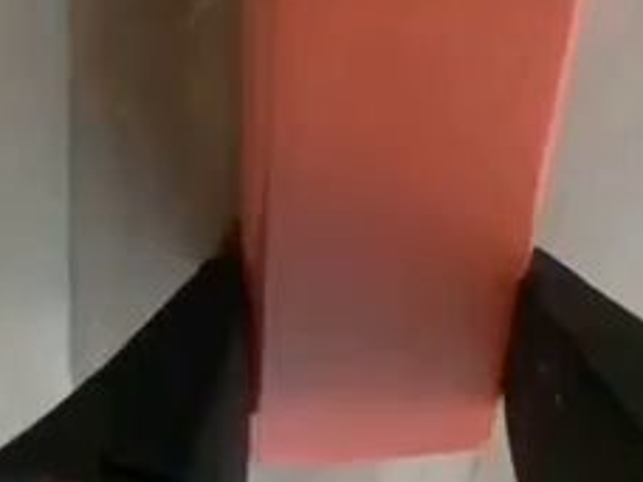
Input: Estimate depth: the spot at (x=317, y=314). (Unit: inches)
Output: 3.8
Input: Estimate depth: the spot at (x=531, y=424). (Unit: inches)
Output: 3.6
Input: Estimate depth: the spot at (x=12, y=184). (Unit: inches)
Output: 4.0
